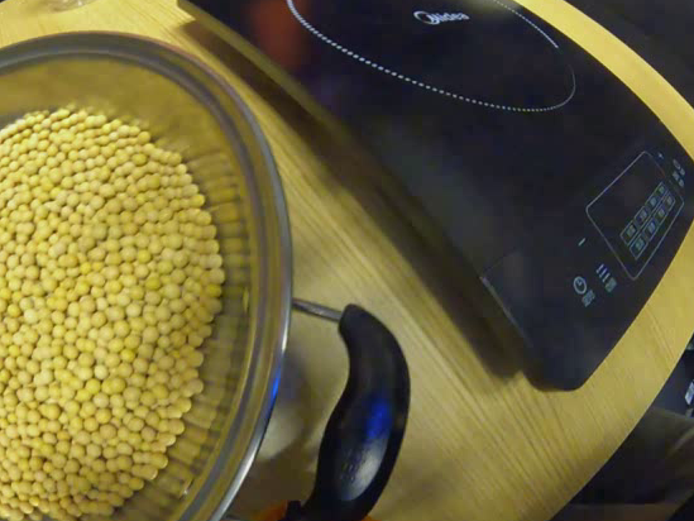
**Question:** What is the distance between the camera and point 628,462? Report lengths in cm. Digits only.
**Answer:** 16.4

**Question:** Quick check: how far is point 190,29 from point 296,417? Report lengths in cm. Digits only.
**Answer:** 28.9

**Question:** Looking at this photo, what's the depth of point 296,417? Report lengths in cm. Digits only.
**Answer:** 15.0

**Question:** Can you measure point 376,57 to point 628,462? Report lengths in cm. Digits only.
**Answer:** 28.1

**Question:** how far past point 411,510 is point 190,29, depth-wise
Report lengths in cm. Digits only.
**Answer:** 8.6

**Question:** depth from camera for point 526,269
Report lengths in cm. Digits only.
**Answer:** 14.8

